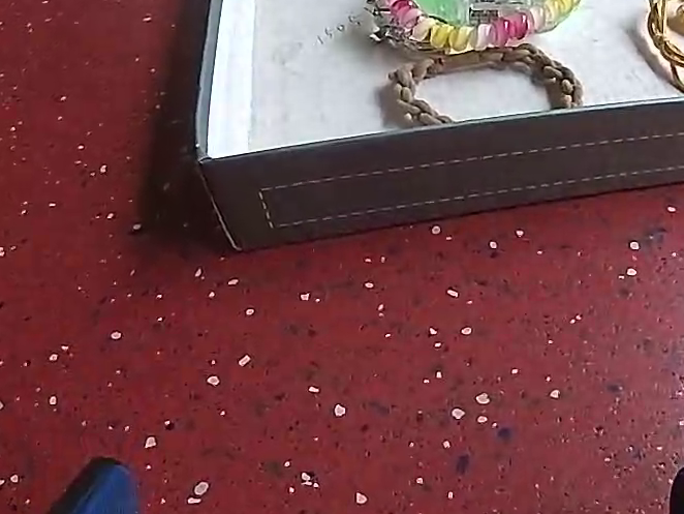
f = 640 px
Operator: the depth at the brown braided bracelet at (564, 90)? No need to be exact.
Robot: About 20 cm from the camera.
